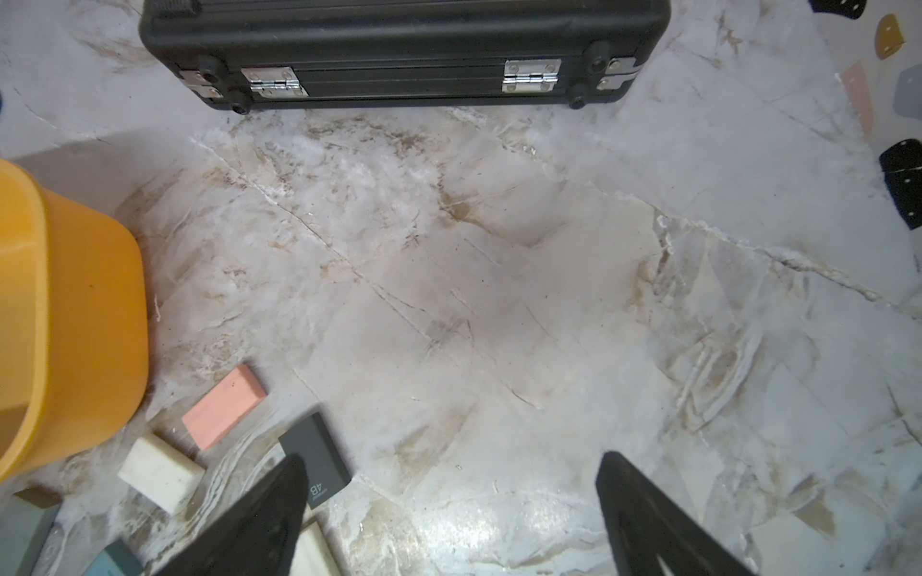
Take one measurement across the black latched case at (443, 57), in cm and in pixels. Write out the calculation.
Actual size ≈ 28.6 cm
Edges: (154, 57), (649, 57)
Size in the image = 649 - 154 = 495 px
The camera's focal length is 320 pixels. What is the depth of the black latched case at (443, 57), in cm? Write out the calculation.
Depth = focal length * actual size / size in the image = 320 * 28.6 / 495 = 18.5 cm
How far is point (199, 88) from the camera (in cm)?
21.1
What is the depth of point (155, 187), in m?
0.235
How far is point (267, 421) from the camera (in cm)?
20.6
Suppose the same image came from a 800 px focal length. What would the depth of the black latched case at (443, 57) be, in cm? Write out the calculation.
Depth = focal length * actual size / size in the image = 800 * 28.6 / 495 = 46.2 cm
